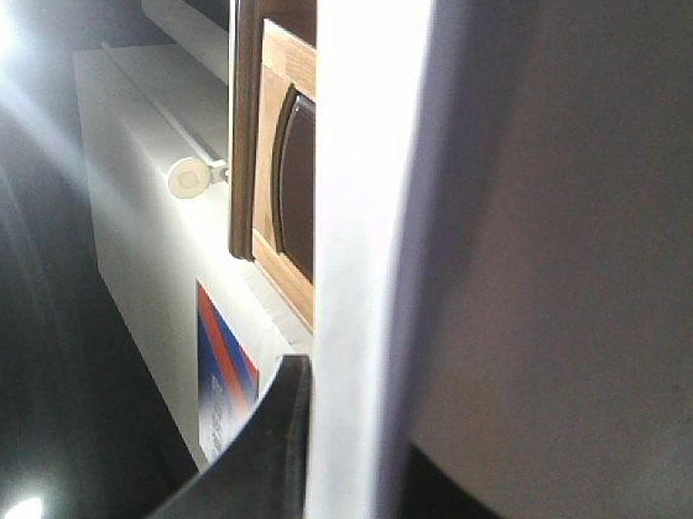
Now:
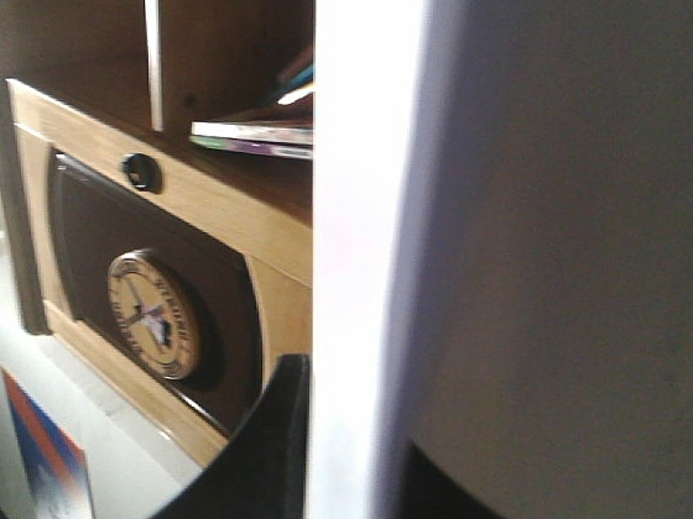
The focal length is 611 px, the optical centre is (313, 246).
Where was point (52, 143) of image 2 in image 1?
[293, 84]
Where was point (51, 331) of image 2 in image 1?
[253, 258]
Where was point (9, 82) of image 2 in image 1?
[265, 21]
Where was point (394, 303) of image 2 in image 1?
moved
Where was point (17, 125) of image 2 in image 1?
[264, 63]
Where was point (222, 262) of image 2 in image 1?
hidden
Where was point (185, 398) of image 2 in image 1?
hidden
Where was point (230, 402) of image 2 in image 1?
hidden
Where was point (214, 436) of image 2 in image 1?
hidden
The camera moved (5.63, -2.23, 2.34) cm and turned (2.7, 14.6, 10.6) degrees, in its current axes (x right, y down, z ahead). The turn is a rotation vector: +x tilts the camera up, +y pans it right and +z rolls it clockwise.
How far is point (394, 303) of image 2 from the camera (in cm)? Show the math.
Match in image 1: it moved, so can't triangulate
Depth ≈ 8.2 cm
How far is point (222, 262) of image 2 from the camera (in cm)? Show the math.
Match in image 1: hidden, so can't triangulate
Depth ≈ 60.0 cm
